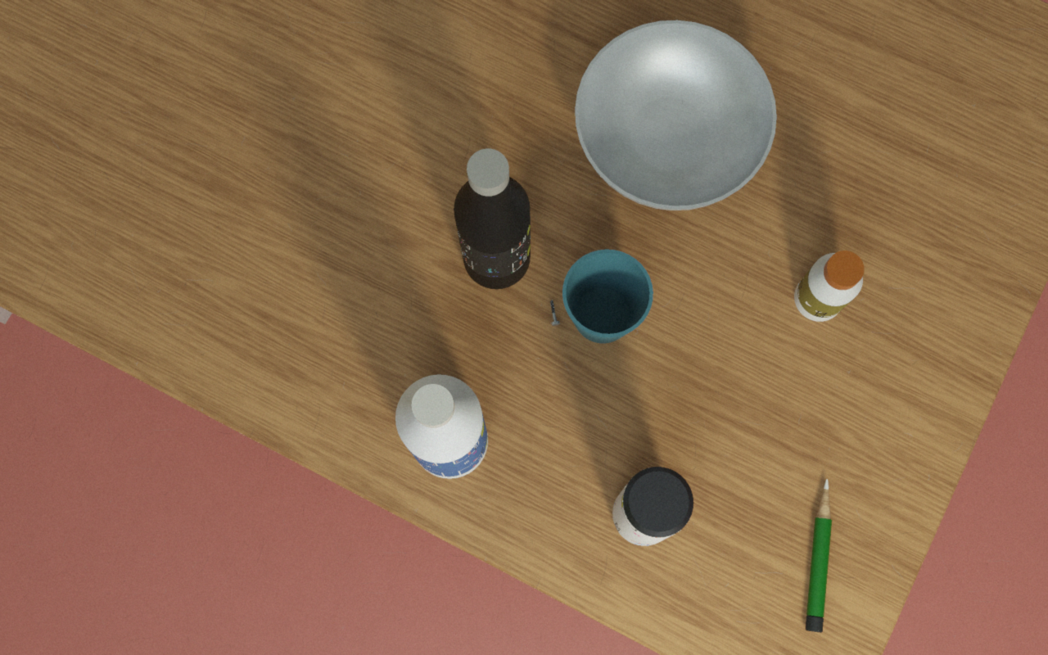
the marker seen at <819, 565> distance from viewpoint: 104.9 cm
extra depth of pixel <820, 522> over the bottle seen at <442, 426>: 15.1 cm
distance pixel <820, 522> to the marker seen at <819, 565>: 3.5 cm
distance between the can seen at <652, 506> and pixel <603, 119>: 37.6 cm
range to the can seen at <652, 506>: 94.2 cm
pixel <604, 84> range from camera: 113.3 cm
est. distance the bottle seen at <442, 426> to pixel <589, 117>: 35.5 cm
pixel <649, 96> depth value: 115.1 cm
